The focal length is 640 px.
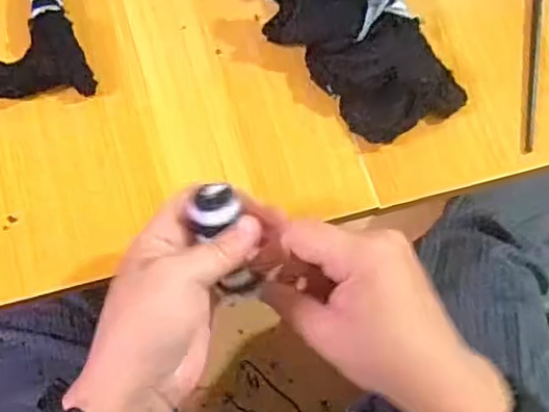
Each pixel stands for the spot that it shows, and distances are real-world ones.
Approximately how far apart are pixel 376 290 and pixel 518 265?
363 mm

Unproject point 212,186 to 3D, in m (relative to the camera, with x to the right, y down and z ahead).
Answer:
(-0.033, -0.009, 0.328)

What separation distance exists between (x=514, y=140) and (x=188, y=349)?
26.0 centimetres

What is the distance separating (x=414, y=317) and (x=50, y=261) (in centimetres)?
21.9

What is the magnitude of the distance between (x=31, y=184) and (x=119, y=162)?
0.058 meters

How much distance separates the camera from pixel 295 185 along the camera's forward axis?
1.371ft

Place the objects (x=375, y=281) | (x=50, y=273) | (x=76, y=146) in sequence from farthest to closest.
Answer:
(x=76, y=146)
(x=50, y=273)
(x=375, y=281)

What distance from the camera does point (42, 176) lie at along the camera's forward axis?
0.407m

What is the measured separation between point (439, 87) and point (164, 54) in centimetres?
18.6

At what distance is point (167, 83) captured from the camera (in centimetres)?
43.6

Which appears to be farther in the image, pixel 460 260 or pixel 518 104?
pixel 460 260

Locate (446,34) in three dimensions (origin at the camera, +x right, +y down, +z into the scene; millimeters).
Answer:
(118, -118, 464)

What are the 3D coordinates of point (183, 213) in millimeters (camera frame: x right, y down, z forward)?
(-48, 4, 326)

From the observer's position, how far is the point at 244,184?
415 mm

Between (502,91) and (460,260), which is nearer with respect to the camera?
(502,91)

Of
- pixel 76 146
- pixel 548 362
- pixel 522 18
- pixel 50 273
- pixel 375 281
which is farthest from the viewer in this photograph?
pixel 548 362

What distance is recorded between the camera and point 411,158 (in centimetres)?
42.7

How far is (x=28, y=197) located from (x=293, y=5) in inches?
8.43

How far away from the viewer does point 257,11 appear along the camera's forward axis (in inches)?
18.14

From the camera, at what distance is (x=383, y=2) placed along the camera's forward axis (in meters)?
0.428

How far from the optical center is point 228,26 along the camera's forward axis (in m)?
0.455

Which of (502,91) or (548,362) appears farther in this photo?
(548,362)

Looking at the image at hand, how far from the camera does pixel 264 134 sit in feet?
1.406
